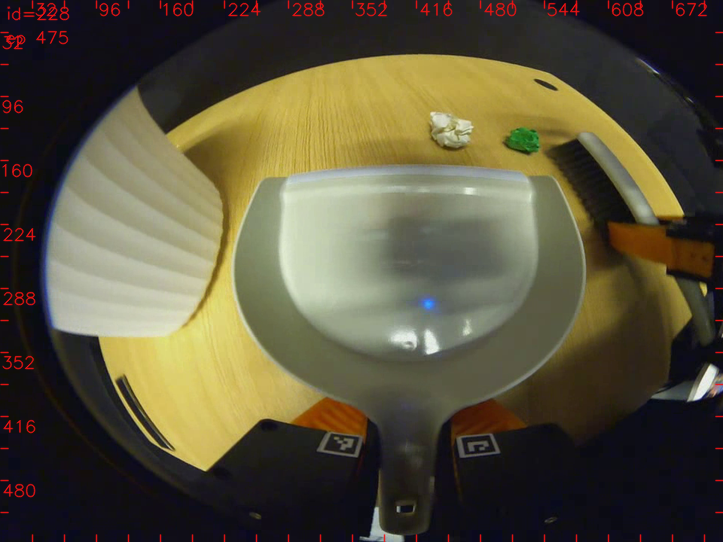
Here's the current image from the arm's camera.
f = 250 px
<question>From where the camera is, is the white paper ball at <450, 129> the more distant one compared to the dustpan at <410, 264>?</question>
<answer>Yes</answer>
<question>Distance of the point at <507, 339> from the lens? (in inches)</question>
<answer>4.6 in</answer>
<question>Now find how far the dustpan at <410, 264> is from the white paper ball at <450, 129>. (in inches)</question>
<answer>10.0 in</answer>
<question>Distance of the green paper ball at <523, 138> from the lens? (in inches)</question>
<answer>10.1 in</answer>
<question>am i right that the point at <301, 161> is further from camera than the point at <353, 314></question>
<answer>Yes</answer>
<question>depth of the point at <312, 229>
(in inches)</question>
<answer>6.6 in</answer>
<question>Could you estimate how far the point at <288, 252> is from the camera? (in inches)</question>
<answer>6.6 in</answer>
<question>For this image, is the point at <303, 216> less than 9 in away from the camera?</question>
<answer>Yes</answer>
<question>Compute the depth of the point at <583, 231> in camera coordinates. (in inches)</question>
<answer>9.2 in</answer>
